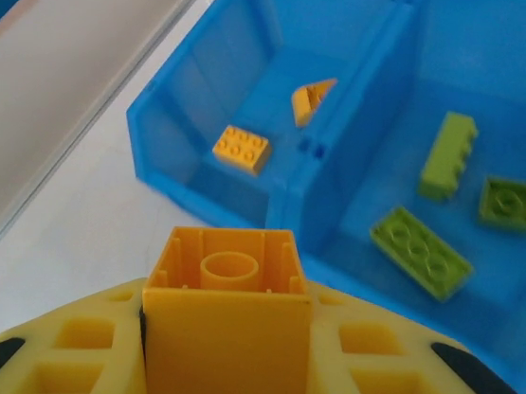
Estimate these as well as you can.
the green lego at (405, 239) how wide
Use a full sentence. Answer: The real width of the green lego at (405, 239) is roughly 1.3 in.
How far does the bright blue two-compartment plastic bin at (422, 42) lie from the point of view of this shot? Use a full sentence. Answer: The distance between the camera and the bright blue two-compartment plastic bin at (422, 42) comes out to 12.0 in.
